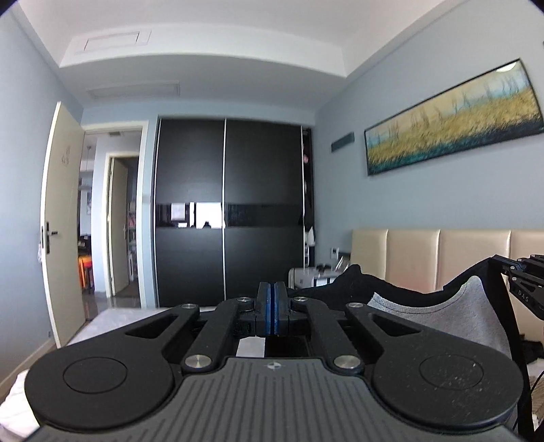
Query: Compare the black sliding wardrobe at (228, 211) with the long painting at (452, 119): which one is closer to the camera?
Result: the long painting
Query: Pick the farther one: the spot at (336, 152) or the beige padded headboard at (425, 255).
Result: the spot at (336, 152)
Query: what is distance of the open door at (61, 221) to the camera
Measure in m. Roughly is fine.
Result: 1.79 m
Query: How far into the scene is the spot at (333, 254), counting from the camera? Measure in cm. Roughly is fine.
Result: 260 cm
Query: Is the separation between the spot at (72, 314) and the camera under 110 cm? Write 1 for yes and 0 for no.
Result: 0
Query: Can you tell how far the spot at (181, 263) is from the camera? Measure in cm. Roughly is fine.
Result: 256 cm
